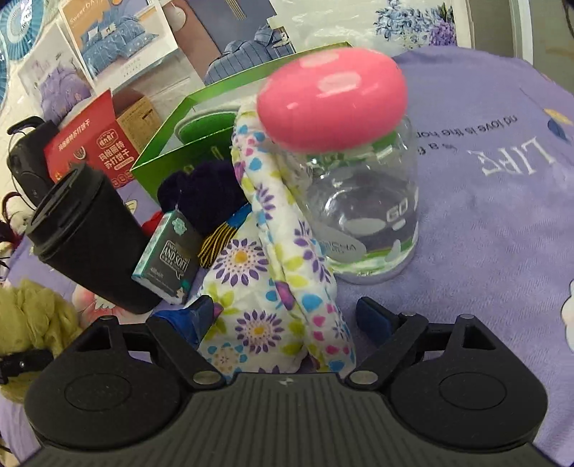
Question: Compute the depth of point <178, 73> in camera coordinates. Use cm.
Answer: 39.4 centimeters

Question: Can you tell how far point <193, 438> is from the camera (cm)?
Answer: 3.7 centimeters

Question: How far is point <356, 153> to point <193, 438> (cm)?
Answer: 10.1 centimeters

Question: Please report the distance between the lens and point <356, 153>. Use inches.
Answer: 3.8 inches

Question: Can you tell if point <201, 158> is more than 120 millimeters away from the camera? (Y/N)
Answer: Y

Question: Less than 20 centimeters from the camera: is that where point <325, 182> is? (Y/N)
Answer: Y

